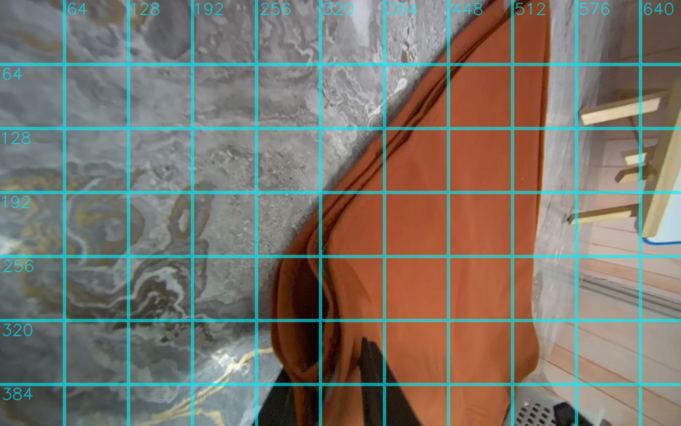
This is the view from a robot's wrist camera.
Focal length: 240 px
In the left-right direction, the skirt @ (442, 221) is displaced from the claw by 7 centimeters to the right.
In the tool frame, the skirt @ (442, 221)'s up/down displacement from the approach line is 2 centimeters up.
